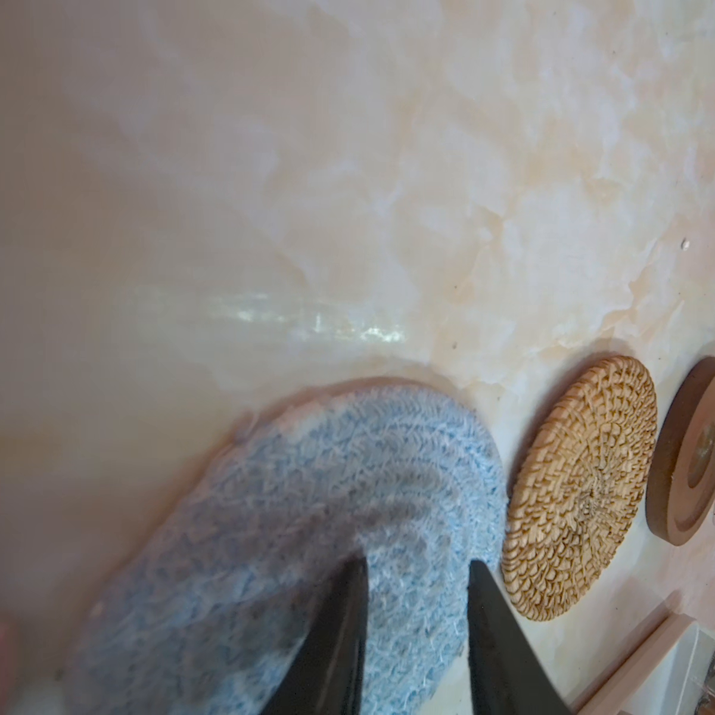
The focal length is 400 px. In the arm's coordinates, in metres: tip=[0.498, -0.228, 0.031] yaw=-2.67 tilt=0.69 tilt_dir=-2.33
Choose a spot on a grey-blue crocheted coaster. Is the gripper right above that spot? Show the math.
Grey-blue crocheted coaster: at (374, 472)
Spot straight below the gripper: (386, 543)
Gap right in the picture ≈ -0.002 m
Gap up in the picture ≈ 0.020 m
Picture right, in the arm's axes = (cos(yaw), sin(yaw)) = (cos(-2.67), sin(-2.67)) = (-0.891, -0.454)
Picture up, in the arm's axes = (-sin(yaw), cos(yaw)) = (0.454, -0.891)
Move = gap right * picture right + gap up * picture up = -0.002 * (-0.891, -0.454) + 0.020 * (0.454, -0.891) = (0.011, -0.017) m
New position = tip + move = (0.498, -0.228) + (0.011, -0.017) = (0.509, -0.245) m
Length of the move = sqrt(0.011^2 + (-0.017)^2) = 0.02025 m
Lined up (within 0.02 m)? 0.02025 >= 0.02, so no
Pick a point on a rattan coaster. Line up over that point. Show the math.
Rattan coaster: at (581, 482)
Spot straight below the gripper: (386, 543)
Gap right in the picture ≈ 0.092 m
Gap up in the picture ≈ -0.017 m (measured in the arm's xy plane; from this camera angle, the point appears above the landing spot)
Picture right, in the arm's axes = (cos(yaw), sin(yaw)) = (cos(-2.67), sin(-2.67)) = (-0.891, -0.454)
Picture up, in the arm's axes = (-sin(yaw), cos(yaw)) = (0.454, -0.891)
Move = gap right * picture right + gap up * picture up = 0.092 * (-0.891, -0.454) + (-0.017) * (0.454, -0.891) = (-0.090, -0.027) m
New position = tip + move = (0.498, -0.228) + (-0.090, -0.027) = (0.408, -0.255) m
Length of the move = sqrt((-0.090)^2 + (-0.027)^2) = 0.094 m
Lined up before the move (within 0.02 m)? 0.094 >= 0.02, so no
